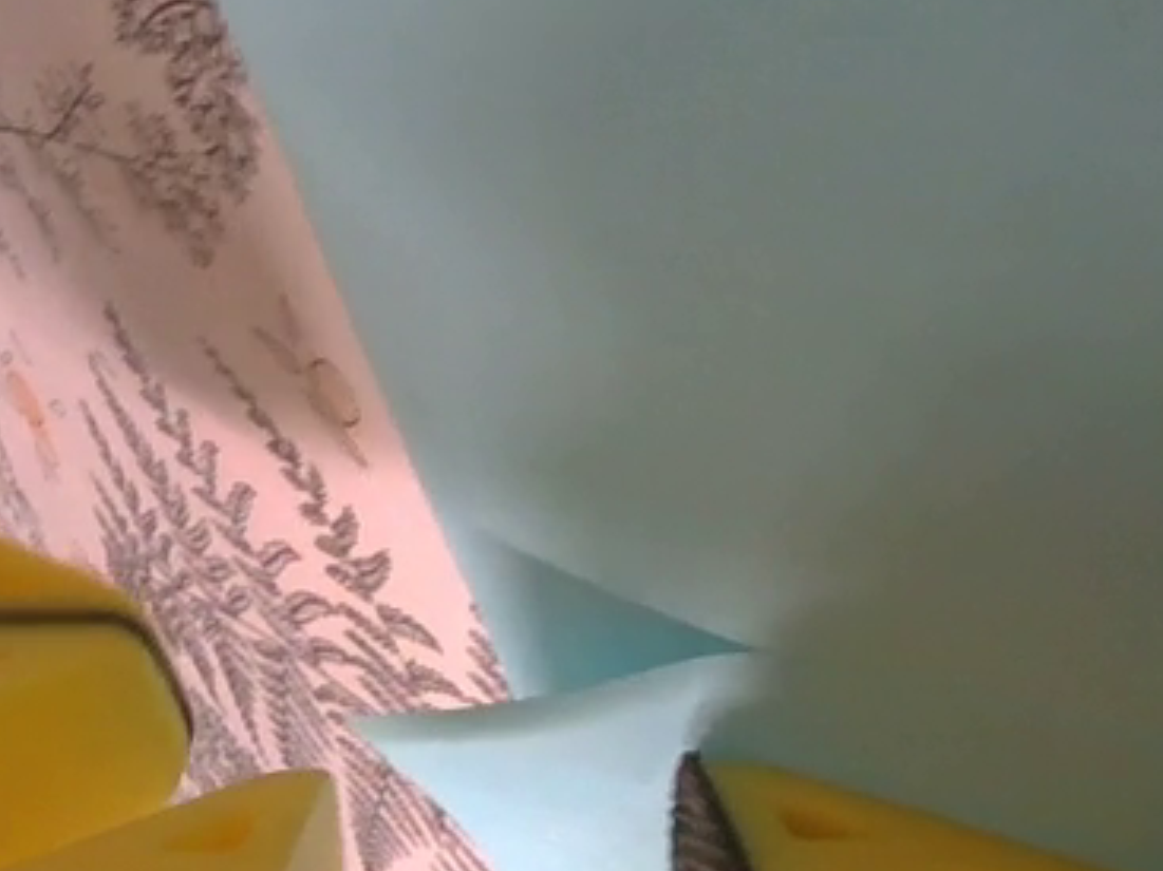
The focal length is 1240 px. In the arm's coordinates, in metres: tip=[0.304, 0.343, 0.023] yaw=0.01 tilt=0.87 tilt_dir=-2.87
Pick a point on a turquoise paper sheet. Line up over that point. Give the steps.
Turquoise paper sheet: at (879, 61)
Going straight down, the gripper lands at: (611, 744)
Error right in the image ~ 0.011 m
Error up in the image ~ 0.060 m
Image right, in the arm's axes = (cos(yaw), sin(yaw)) = (cos(0.01), sin(0.01)) = (1.000, 0.010)
Image up, in the arm's axes = (-sin(yaw), cos(yaw)) = (-0.010, 1.000)
Move = error right * image right + error up * image up = 0.011 * (1.000, 0.010) + 0.060 * (-0.010, 1.000) = (0.010, 0.060) m
New position = tip + move = (0.304, 0.343) + (0.010, 0.060) = (0.314, 0.403) m
Length of the move = sqrt(0.010**2 + 0.060**2) = 0.061 m
Lined up before moving (within 0.02 m)? 0.061 >= 0.02, so no
